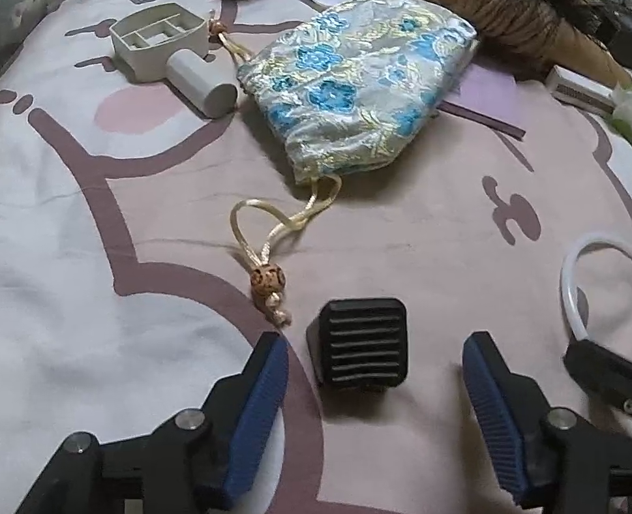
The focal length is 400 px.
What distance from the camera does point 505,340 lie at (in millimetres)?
134

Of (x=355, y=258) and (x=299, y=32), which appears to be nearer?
(x=355, y=258)

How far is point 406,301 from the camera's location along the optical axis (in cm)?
13.8

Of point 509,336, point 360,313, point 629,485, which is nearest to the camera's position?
point 629,485

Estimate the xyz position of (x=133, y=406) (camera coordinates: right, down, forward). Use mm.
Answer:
(-57, 45, 107)

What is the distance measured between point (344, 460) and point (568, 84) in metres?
0.279

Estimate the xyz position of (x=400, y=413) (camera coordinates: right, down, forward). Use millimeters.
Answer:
(25, 49, 117)

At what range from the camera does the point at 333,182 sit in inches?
6.23

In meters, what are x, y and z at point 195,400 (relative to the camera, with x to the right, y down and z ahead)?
(-0.037, 0.043, 0.112)

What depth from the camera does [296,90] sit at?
153 mm

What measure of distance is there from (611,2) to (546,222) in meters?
0.415

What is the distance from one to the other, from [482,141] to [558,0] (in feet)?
0.504

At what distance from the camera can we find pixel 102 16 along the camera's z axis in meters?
0.222

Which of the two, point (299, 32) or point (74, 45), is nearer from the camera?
point (299, 32)

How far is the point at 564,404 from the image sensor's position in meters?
0.122

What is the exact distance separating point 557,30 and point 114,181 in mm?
289

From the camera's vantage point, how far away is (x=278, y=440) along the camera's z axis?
10.9 centimetres

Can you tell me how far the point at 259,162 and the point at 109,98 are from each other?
0.096 m

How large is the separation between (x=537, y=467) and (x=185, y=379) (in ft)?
0.322

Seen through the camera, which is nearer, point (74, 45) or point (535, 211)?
point (535, 211)

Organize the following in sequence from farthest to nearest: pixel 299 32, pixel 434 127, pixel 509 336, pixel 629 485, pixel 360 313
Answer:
1. pixel 434 127
2. pixel 299 32
3. pixel 509 336
4. pixel 360 313
5. pixel 629 485

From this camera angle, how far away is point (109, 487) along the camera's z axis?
64mm

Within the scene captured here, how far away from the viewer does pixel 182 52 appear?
182 mm
